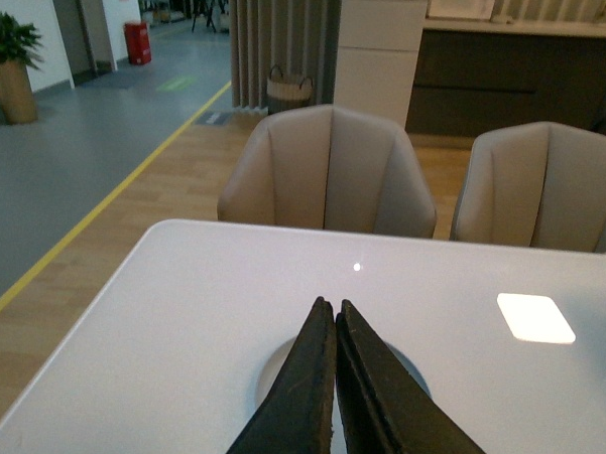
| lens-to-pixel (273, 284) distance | 0.664 metres |
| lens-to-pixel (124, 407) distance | 0.465 metres |
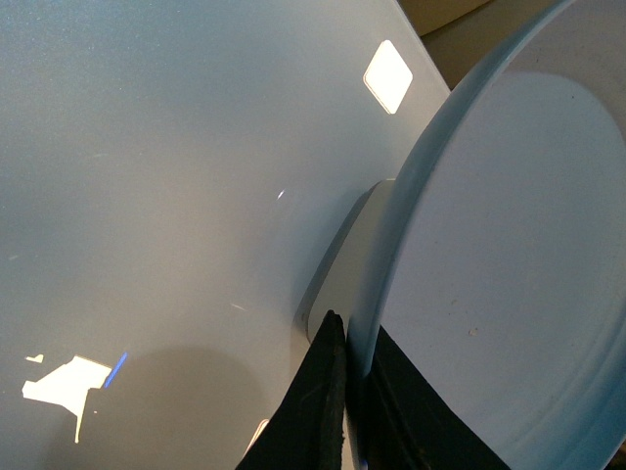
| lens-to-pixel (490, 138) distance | 0.123 metres |
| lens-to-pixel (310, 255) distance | 0.476 metres |
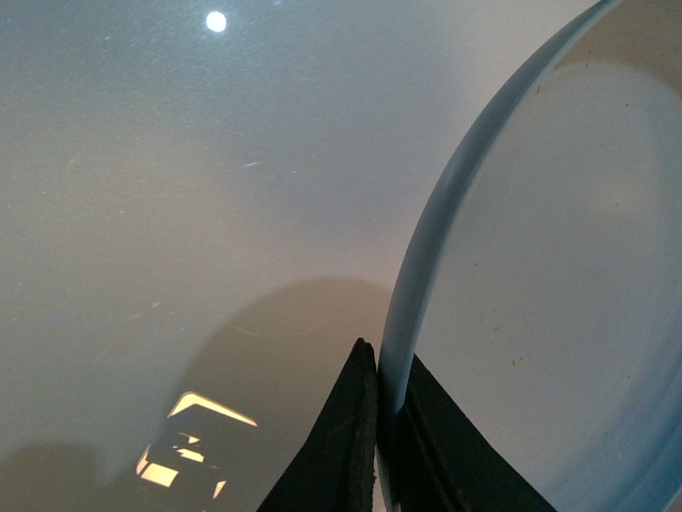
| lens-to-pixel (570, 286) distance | 0.142 metres |
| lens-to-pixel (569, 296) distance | 0.143 metres |
